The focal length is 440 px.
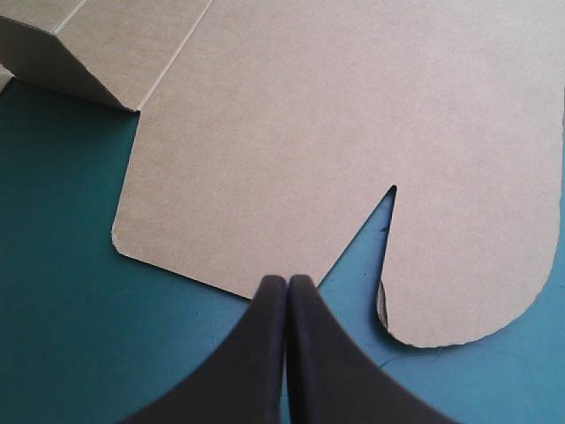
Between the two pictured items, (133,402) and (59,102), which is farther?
(59,102)

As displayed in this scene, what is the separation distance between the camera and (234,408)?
0.062 metres

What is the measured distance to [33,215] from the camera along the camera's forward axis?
26.0 centimetres

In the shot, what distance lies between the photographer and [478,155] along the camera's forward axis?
11.29 inches

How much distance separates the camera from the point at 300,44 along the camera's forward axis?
33.4cm

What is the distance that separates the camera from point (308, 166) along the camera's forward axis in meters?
0.280

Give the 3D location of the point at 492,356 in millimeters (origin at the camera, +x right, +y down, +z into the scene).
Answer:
(109, 85, 228)

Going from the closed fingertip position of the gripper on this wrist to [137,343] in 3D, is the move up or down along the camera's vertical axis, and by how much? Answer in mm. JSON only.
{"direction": "down", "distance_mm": 47}

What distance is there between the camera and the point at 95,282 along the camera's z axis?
242 millimetres

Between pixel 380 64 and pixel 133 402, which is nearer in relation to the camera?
pixel 133 402

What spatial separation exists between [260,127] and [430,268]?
0.455ft

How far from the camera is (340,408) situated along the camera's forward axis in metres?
0.063

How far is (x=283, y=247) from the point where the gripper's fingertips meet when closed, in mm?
131

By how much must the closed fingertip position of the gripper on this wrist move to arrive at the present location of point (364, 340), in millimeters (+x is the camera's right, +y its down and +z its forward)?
(42, 46, 108)

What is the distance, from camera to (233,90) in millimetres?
309

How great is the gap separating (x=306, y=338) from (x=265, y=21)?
0.301m

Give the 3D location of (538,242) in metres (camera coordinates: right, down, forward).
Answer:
(0.151, 0.030, 0.258)

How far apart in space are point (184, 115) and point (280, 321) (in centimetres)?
23.0

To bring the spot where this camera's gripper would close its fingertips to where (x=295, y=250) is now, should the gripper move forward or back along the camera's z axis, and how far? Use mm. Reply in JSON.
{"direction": "forward", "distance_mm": 131}

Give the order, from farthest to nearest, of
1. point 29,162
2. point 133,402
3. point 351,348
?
point 29,162 → point 133,402 → point 351,348

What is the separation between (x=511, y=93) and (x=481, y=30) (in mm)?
64

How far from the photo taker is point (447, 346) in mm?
231

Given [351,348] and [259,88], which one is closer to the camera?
[351,348]

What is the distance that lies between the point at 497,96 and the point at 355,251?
161 millimetres

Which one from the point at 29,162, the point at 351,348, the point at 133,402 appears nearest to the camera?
the point at 351,348

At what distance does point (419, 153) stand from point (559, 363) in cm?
13.9

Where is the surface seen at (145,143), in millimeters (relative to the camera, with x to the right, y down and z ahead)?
(-89, -31, 286)
